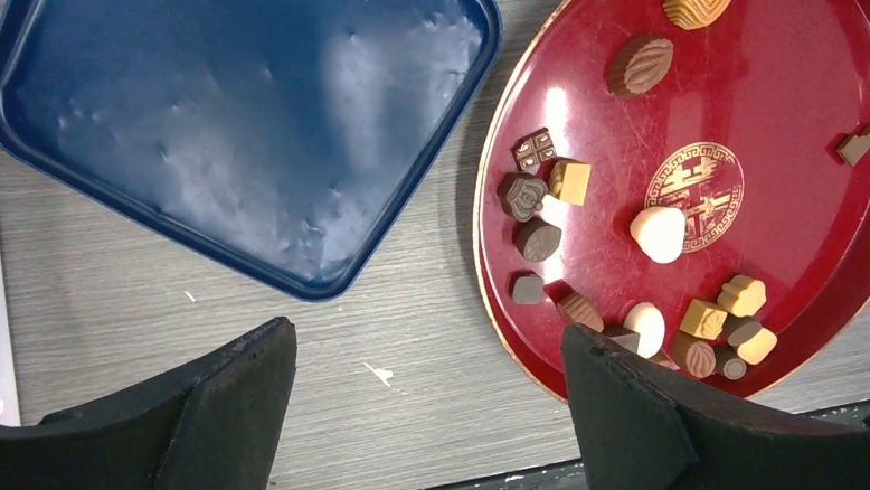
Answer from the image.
What is the camera-frame offset (left/right, up/down, forward/back) of the red plate at (778,83) relative to the illegible gold emblem at (697,185)? Report lengths in meters. Count left and down and forward as positive.
=> -0.043, -0.059, -0.013
Toward which side of the frame must the illegible gold emblem be moved to get to the blue lid? Say left or right.
=> left
Does moving the gripper forward 0.071 metres result in the fingertips stopping short of the blue lid? Yes or no?
=> yes
